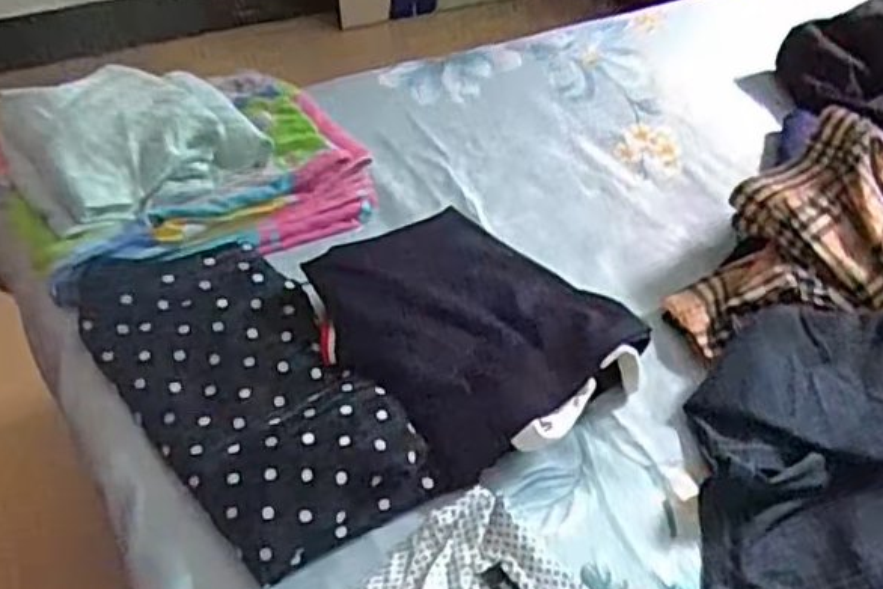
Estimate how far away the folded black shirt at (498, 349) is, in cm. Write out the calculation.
Edge pixels: (329, 248), (505, 455)
Real size ≈ 24.0 cm
Size in pixels = sqrt((505 - 329)^2 + (455 - 248)^2) = 272 px
Focal length ≈ 890 px
Depth = focal length * real size / size in pixels = 890 * 24.0 / 272 = 78.5 cm
